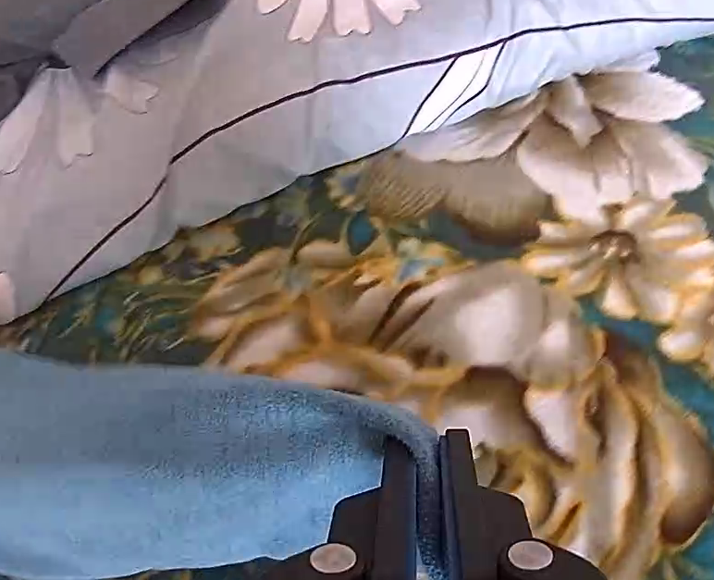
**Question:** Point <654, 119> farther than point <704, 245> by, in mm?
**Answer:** approximately 49 mm

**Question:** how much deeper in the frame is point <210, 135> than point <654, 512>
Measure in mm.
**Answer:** approximately 88 mm

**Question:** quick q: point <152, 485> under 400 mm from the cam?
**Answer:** yes

